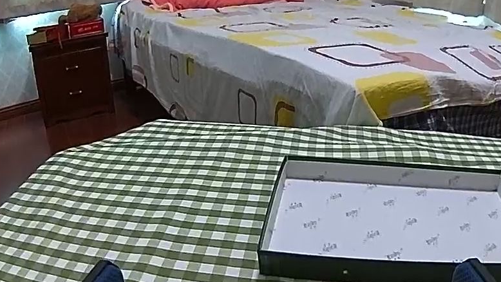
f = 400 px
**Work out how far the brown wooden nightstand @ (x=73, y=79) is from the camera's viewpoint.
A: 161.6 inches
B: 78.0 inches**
B

